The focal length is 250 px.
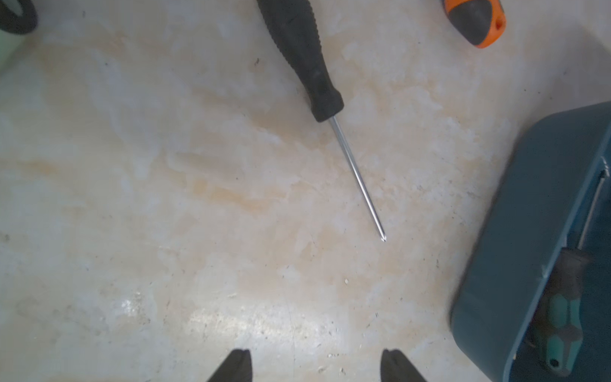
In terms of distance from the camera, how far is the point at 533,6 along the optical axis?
21.3 cm

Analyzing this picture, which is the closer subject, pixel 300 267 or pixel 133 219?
pixel 133 219

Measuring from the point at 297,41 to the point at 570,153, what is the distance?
0.656 ft

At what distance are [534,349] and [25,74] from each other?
446mm

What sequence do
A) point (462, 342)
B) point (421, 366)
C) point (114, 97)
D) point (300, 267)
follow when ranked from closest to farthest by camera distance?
point (114, 97) → point (300, 267) → point (462, 342) → point (421, 366)

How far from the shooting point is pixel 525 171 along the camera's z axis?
20.4 centimetres

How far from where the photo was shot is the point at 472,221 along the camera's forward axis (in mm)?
226

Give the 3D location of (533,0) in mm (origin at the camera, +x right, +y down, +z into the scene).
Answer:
(182, -142, 212)

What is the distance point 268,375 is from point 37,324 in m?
0.151

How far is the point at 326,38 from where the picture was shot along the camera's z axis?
0.171m

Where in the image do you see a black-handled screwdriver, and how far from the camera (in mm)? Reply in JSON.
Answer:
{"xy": [296, 47], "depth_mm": 150}

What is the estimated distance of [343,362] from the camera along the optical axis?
20.7 cm

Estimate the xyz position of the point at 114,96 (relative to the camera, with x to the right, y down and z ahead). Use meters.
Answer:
(-0.104, -0.047, 0.142)

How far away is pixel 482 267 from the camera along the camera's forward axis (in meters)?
0.208

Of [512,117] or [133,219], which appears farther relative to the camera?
[512,117]

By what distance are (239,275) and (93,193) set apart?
0.319 feet

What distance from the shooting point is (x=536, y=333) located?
21.8 cm

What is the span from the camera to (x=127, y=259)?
0.153m
